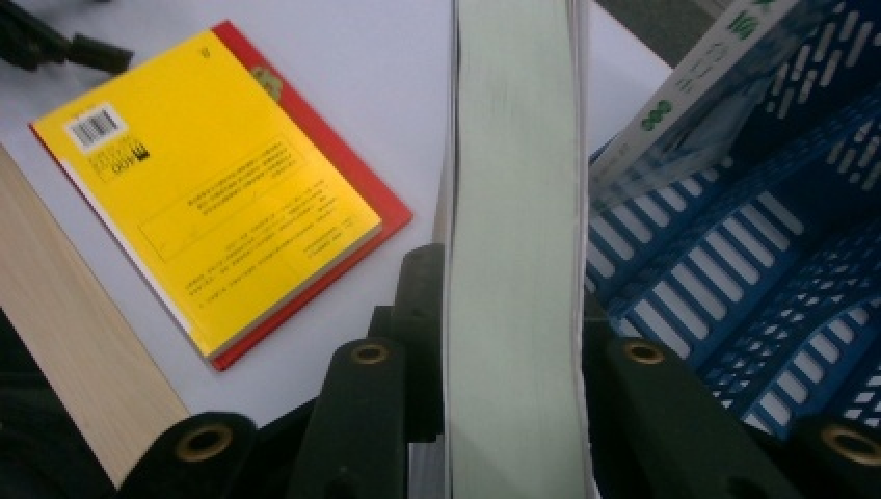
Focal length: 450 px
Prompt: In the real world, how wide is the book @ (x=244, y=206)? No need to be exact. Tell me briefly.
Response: About 171 millimetres, judging by the image.

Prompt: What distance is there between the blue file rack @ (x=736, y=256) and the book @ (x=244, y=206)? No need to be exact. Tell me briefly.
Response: Roughly 389 millimetres in a straight line.

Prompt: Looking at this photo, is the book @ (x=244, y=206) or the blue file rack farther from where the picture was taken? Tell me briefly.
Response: That would be the blue file rack.

